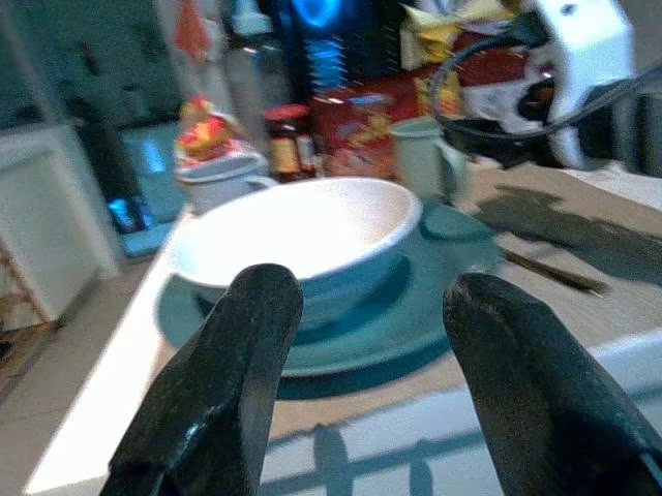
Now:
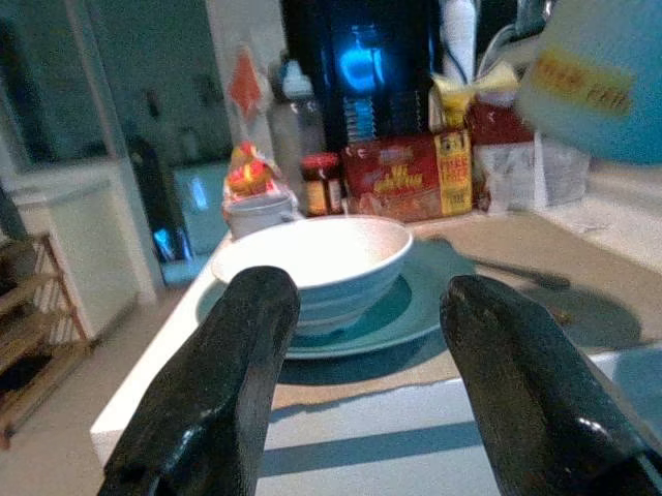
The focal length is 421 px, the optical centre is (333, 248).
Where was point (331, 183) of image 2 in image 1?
[300, 139]
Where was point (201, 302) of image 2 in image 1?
[160, 299]
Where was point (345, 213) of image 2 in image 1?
[321, 173]
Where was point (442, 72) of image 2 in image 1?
[414, 1]
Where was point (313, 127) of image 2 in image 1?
[274, 76]
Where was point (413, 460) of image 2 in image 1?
[434, 466]
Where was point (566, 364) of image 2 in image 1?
on the gripper
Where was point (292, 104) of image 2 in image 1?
[248, 50]
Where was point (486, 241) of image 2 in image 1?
[483, 195]
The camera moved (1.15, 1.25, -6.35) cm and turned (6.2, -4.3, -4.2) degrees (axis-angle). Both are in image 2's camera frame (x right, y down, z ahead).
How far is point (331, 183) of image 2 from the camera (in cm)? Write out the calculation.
Match in image 1: (300, 139)
Lens distortion: small
With the camera's turn undone = (300, 139) rotated by (-6.2, 4.3, 4.2) degrees = (338, 186)
Parallax in x = 338 − 331 = 7 px, too small to triangulate
Depth by eye ≈ 62.1 cm
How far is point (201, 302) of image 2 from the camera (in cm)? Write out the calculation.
Match in image 1: (160, 299)
Lens distortion: small
With the camera's turn undone = (160, 299) rotated by (-6.2, 4.3, 4.2) degrees = (188, 332)
Parallax in y = 332 − 302 = 30 px
Pixels from centre = 332 − 248 = 84 px
Depth = (focal length × move down − pixels from centre × move ahead) ÷ parallax = (421 × 1.25 − 84 × (-6.35)) ÷ 30 = (526.25 − (-533.4)) ÷ 30 = 1059.65 ÷ 30 = 35.3 cm
